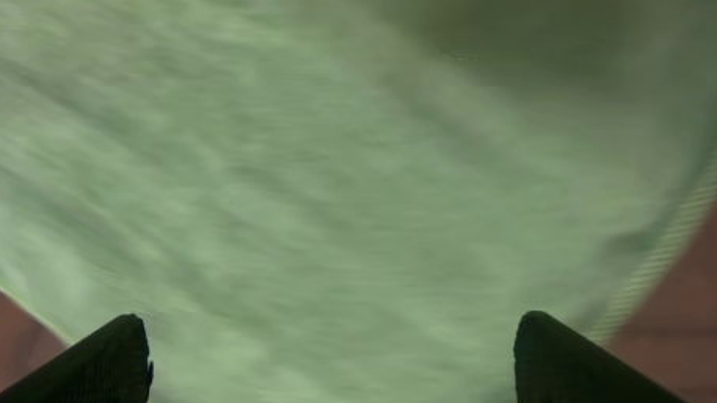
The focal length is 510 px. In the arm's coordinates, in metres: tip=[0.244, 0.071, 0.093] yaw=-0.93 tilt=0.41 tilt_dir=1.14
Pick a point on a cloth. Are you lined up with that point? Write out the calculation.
Cloth: pixel (349, 119)
Where the gripper would land: (382, 238)
Gap right in the picture ≈ -0.013 m
Gap up in the picture ≈ 0.046 m
Picture right, in the arm's axes = (cos(yaw), sin(yaw)) = (cos(-0.93), sin(-0.93)) = (0.598, -0.802)
Picture up, in the arm's axes = (-sin(yaw), cos(yaw)) = (0.802, 0.598)
Move = gap right × picture right + gap up × picture up = -0.013 × (0.598, -0.802) + 0.046 × (0.802, 0.598) = (0.029, 0.038) m
Goal = tip + move = (0.244, 0.071) + (0.029, 0.038) = (0.273, 0.109) m
Length of the move = √(0.029² + 0.038²) = 0.048 m
Lined up (within 0.02 m)? 0.048 ≥ 0.02, so no
